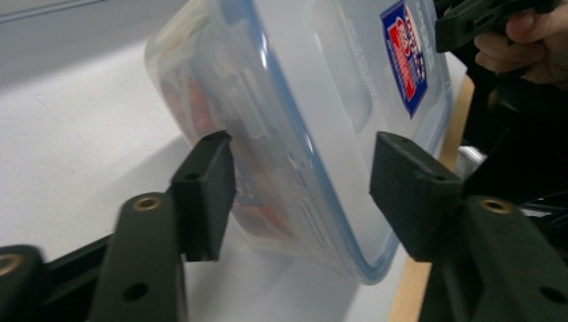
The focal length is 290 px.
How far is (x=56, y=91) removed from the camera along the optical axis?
152mm

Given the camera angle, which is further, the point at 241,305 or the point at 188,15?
the point at 241,305

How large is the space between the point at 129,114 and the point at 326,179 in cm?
12.7

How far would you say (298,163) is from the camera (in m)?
0.091

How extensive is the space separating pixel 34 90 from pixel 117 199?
2.89 inches

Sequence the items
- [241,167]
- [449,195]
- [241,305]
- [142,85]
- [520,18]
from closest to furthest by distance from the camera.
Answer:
[449,195] → [241,167] → [241,305] → [142,85] → [520,18]

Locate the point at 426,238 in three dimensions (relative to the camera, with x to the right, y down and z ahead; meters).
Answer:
(0.041, 0.022, 0.084)

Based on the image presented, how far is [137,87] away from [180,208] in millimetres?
130

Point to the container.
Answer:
[302,113]

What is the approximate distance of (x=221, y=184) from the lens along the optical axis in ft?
0.288

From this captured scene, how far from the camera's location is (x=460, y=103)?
38.1cm

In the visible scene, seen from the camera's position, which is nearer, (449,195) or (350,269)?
(449,195)

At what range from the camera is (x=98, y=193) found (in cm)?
13.4

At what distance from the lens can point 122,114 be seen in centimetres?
16.1

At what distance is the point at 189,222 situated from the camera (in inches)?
3.00

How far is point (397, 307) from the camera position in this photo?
0.170m

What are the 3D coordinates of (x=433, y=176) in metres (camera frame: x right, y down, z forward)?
(0.041, 0.004, 0.080)

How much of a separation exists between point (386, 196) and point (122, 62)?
0.570 feet
